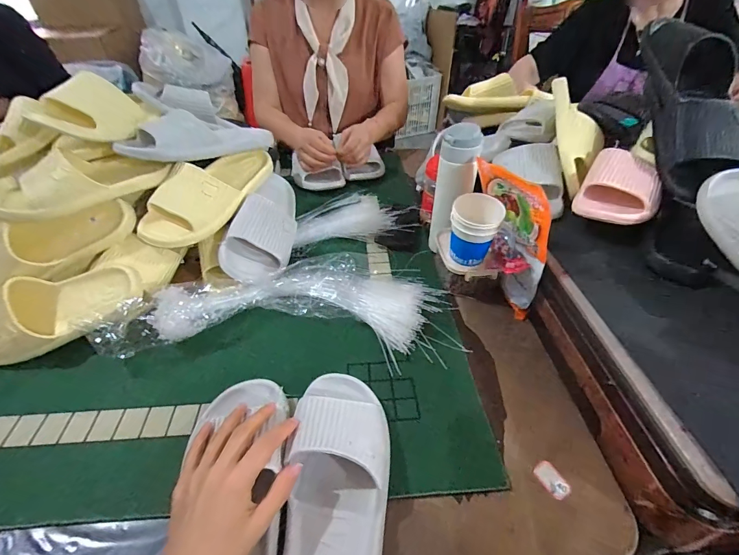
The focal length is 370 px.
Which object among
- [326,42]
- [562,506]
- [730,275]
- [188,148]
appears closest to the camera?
[562,506]

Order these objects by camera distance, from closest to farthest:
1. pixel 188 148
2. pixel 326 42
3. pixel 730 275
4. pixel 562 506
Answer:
pixel 562 506 < pixel 730 275 < pixel 188 148 < pixel 326 42

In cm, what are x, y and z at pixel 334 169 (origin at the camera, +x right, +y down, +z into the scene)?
(-8.6, -26.7, 90.4)

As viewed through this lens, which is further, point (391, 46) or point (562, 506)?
point (391, 46)

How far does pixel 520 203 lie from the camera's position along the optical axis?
1.676ft

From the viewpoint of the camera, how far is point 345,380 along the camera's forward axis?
1.532 ft

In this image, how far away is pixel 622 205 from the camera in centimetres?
53.0

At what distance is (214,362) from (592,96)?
1325 millimetres

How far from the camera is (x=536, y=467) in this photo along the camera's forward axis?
0.408 meters

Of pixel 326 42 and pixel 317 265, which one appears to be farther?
pixel 326 42

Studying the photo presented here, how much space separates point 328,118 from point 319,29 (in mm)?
220

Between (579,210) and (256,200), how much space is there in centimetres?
51.1

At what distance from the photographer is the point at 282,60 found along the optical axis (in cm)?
100.8

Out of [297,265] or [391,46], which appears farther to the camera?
[391,46]

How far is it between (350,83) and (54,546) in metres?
1.103

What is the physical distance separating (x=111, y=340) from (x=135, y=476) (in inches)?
7.14

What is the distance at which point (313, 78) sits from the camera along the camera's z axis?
100.9cm

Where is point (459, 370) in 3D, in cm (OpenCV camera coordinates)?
(12.3, 12.7, 49.8)

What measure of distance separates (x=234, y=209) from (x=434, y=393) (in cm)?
43.6

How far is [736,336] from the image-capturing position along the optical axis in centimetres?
41.6

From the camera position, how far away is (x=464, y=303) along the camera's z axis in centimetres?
60.5

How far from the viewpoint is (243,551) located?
0.983ft

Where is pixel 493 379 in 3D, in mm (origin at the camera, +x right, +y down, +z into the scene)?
(167, 138, 493)
